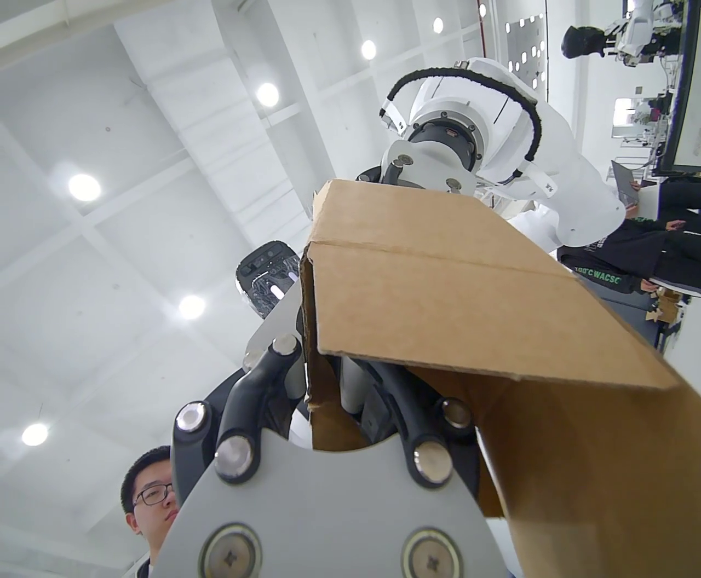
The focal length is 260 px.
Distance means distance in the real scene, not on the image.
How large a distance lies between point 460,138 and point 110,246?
344.6cm

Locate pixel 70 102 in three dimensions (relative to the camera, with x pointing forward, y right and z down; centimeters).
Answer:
(229.7, -249.8, -170.4)

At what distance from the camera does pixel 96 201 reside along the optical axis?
99.92 inches

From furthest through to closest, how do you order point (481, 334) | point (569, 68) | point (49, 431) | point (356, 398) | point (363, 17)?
point (569, 68) → point (363, 17) → point (49, 431) → point (356, 398) → point (481, 334)

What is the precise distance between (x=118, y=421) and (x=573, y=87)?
910.4cm

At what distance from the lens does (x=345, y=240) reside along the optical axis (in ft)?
0.313

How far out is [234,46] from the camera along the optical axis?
11.077 ft

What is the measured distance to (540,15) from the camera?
14.128 feet

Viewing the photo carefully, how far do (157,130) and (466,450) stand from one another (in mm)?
3692

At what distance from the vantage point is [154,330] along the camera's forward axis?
120.95 inches

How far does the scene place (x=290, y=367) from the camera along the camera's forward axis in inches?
3.36

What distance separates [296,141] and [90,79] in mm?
2298

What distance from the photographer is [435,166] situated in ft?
0.653

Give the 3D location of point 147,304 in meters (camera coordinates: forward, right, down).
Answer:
(2.969, -2.124, 0.259)

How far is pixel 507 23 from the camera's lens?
4.717 meters

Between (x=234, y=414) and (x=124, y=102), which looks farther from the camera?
(x=124, y=102)

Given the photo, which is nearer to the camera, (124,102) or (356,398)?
(356,398)

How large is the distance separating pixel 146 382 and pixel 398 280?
402.1 cm

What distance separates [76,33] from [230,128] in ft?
5.089

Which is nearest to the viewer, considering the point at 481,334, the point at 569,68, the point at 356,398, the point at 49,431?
the point at 481,334

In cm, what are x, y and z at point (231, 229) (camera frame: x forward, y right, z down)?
(330.2, -130.6, -65.1)

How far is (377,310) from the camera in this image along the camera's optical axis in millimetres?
71

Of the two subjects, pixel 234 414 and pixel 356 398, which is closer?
pixel 234 414
